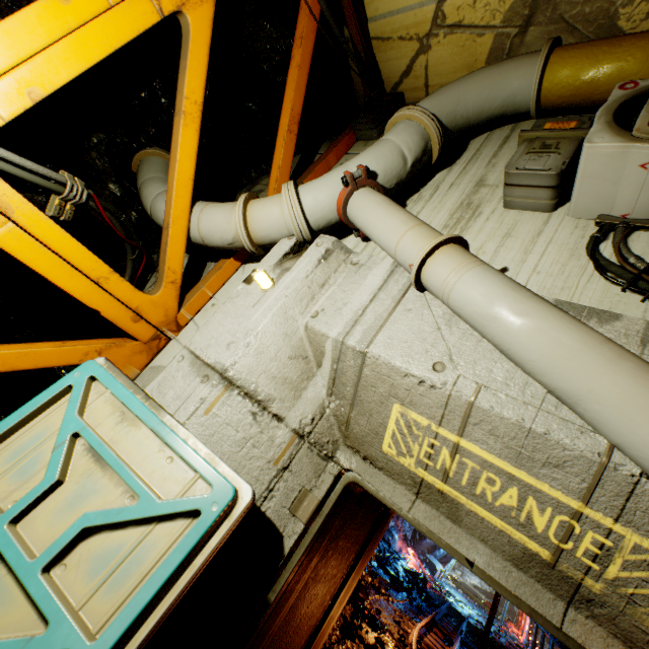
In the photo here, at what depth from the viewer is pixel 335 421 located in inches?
102

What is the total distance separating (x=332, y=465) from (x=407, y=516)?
2.03 ft

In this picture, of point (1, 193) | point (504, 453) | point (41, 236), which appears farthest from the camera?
point (41, 236)

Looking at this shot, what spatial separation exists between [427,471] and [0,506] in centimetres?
253

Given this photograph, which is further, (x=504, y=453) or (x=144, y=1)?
(x=144, y=1)

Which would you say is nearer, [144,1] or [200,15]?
[144,1]

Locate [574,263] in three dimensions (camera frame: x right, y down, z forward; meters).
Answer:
(1.88, -0.46, 2.44)

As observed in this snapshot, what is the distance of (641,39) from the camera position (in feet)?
8.50

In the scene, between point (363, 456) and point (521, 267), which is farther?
point (521, 267)

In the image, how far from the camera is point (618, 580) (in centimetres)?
150

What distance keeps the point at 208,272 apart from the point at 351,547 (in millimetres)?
3389

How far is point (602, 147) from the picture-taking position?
2188 mm

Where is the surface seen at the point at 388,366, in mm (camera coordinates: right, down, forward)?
(438, 286, 2209)

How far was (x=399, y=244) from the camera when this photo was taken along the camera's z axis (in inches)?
96.7

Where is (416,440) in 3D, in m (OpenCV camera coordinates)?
(0.60, 0.76, 2.12)

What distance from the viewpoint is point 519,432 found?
1717 mm

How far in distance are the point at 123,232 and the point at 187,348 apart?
181 centimetres

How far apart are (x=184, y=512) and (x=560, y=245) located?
3.24m

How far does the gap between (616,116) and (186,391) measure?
384cm

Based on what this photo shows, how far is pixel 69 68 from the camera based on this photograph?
2434mm

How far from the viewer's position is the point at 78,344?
3.10 metres

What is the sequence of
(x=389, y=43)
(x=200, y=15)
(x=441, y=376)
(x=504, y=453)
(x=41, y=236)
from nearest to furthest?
(x=504, y=453) < (x=441, y=376) < (x=41, y=236) < (x=200, y=15) < (x=389, y=43)

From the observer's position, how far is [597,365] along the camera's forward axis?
1416 mm
